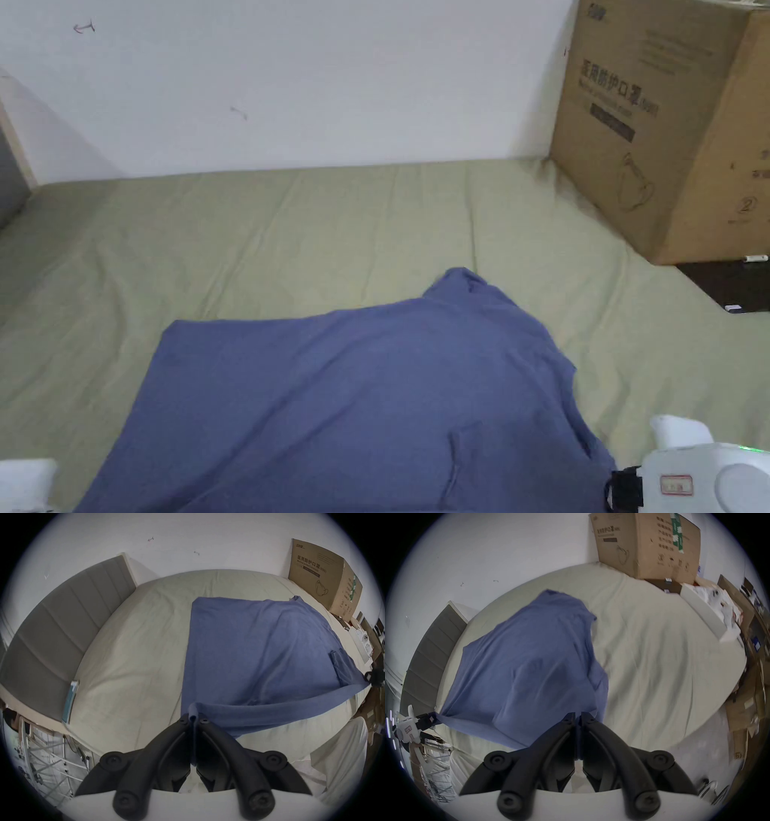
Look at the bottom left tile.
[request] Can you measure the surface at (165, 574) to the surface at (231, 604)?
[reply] Approximately 81.7cm.
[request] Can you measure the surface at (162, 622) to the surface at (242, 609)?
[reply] Approximately 26.5cm.
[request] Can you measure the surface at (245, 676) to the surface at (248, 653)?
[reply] Approximately 6.0cm.
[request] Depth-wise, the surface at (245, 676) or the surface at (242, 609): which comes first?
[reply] The surface at (245, 676) is nearer the lens.
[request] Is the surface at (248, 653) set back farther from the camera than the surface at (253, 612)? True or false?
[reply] false
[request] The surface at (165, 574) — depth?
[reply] I'd estimate 76.1cm.
